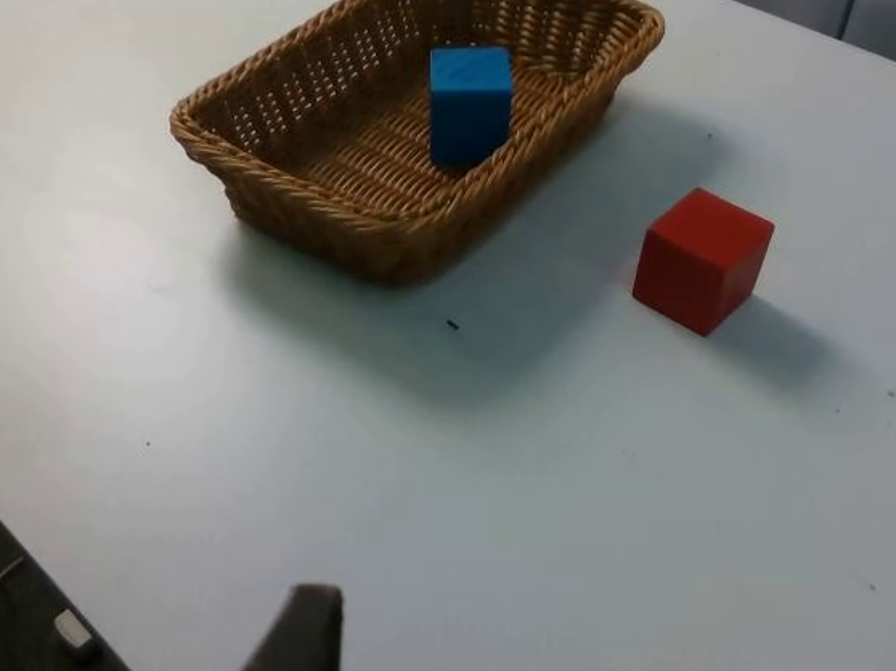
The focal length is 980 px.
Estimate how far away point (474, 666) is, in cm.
41.6
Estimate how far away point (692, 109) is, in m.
0.69
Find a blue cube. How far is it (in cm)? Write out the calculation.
Position in the image: (469, 77)
Opposite edges: (431, 106), (509, 106)
Apparent span = 509 - 431 = 78 px
Real span ≈ 4.8 cm
Distance from the camera = focal length × real span / apparent span = 980 × 4.8 / 78 = 60.3 cm
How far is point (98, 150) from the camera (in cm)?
67.5
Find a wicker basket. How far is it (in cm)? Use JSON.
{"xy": [312, 132], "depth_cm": 65.9}
